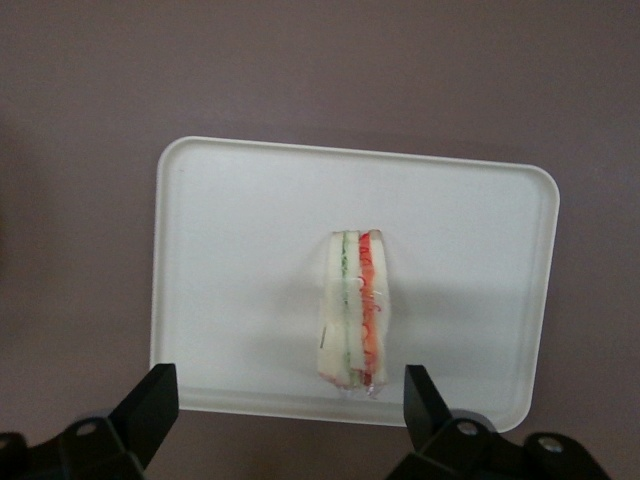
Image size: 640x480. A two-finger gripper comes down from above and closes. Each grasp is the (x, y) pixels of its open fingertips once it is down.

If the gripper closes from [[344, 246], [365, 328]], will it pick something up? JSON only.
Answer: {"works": false, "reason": "too_narrow"}

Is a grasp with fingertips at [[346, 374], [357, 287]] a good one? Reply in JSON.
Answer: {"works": false, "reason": "too_narrow"}

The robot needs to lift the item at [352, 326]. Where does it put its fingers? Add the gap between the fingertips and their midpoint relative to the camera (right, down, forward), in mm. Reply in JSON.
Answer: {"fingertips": [[311, 307], [397, 311]], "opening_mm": 80, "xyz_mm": [29, 60, 360]}

